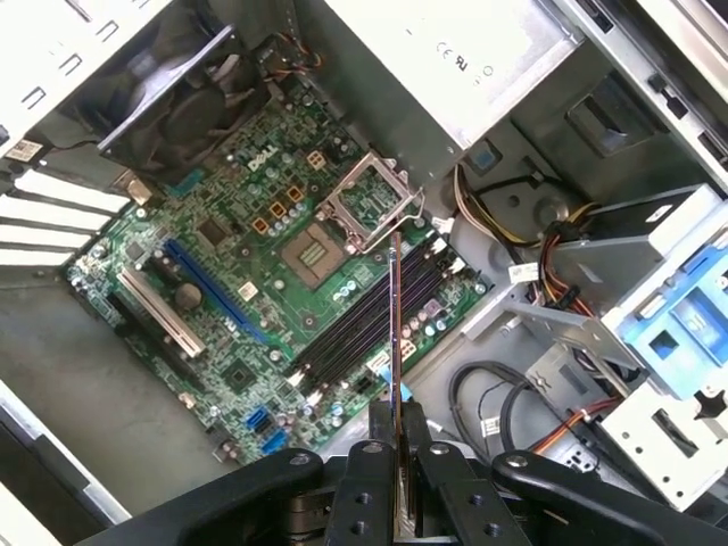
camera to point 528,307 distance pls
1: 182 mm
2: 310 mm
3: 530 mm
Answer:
2
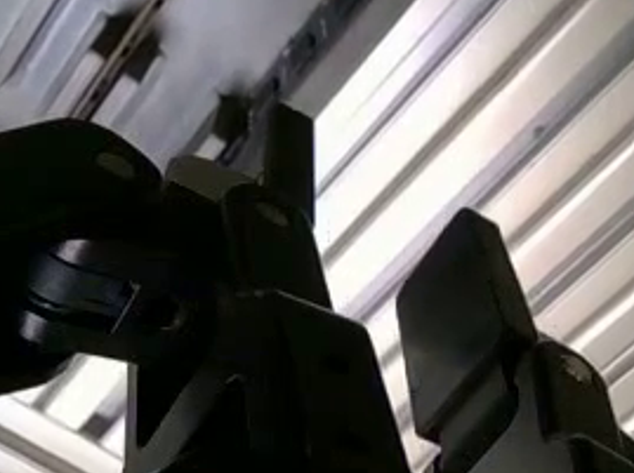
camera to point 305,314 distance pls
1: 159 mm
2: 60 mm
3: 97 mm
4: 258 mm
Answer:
3
